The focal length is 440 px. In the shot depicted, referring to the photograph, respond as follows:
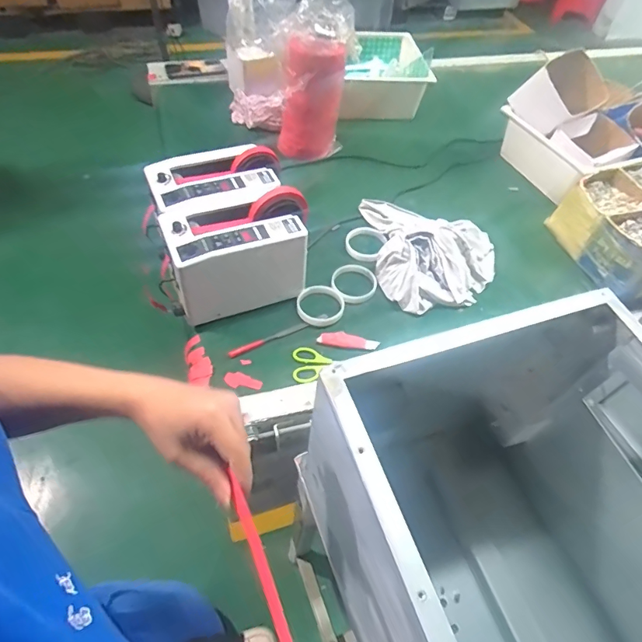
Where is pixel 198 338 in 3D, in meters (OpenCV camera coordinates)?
(-0.203, 0.029, 0.735)

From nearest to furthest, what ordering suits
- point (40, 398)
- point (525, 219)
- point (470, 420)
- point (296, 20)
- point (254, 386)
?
point (40, 398)
point (470, 420)
point (254, 386)
point (296, 20)
point (525, 219)

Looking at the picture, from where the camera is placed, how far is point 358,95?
3.604ft

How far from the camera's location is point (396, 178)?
1.050 meters

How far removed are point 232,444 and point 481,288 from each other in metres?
0.642

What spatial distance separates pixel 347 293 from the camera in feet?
2.659

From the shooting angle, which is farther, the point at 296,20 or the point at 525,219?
the point at 525,219

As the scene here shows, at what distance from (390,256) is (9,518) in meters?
0.670

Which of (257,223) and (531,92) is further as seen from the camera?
(531,92)

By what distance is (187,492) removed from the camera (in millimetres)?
1358

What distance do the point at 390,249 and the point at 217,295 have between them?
331 millimetres

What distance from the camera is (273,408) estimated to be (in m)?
0.659

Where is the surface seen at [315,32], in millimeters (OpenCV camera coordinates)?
(-10, -543, 839)

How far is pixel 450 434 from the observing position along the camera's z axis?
24.40 inches

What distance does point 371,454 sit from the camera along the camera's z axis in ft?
1.073

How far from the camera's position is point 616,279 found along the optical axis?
0.827 m

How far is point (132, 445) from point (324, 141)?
1.040 metres

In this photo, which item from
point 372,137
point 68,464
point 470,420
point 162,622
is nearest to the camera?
point 162,622

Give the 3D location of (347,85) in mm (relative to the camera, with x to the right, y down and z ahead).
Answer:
(61, -556, 1048)

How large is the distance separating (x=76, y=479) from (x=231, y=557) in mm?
522

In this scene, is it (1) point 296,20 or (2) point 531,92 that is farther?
(2) point 531,92

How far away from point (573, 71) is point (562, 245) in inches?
16.23

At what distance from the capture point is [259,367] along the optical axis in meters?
0.709
